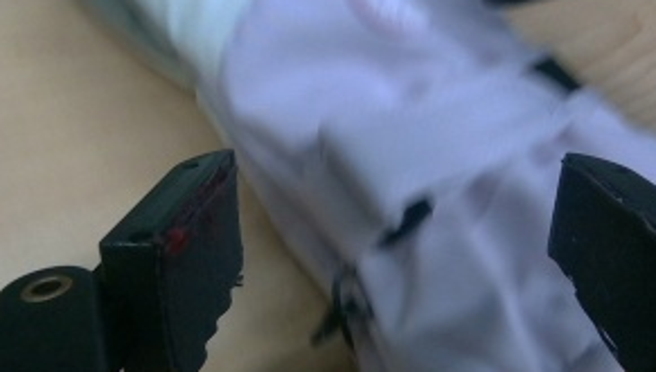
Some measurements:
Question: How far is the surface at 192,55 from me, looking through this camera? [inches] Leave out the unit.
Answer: 5.2

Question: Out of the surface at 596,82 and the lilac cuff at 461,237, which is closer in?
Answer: lilac cuff at 461,237

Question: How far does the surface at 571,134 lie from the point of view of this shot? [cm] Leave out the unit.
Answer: 11.5

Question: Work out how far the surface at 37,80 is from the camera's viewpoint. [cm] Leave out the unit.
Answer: 18.6

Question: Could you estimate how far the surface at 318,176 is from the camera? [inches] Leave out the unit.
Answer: 4.2

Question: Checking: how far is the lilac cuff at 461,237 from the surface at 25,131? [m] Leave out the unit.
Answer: 0.154

